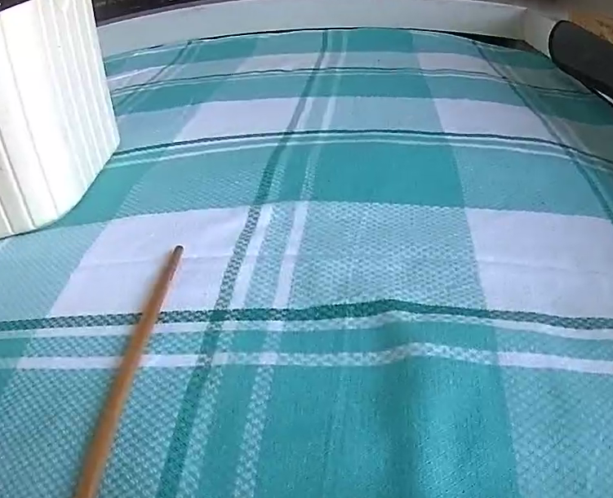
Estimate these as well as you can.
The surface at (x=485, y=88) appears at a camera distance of 0.40 meters.
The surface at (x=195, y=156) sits 0.30 meters from the camera.
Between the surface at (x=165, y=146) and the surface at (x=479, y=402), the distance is 0.27 meters.
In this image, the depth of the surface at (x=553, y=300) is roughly 0.17 meters.
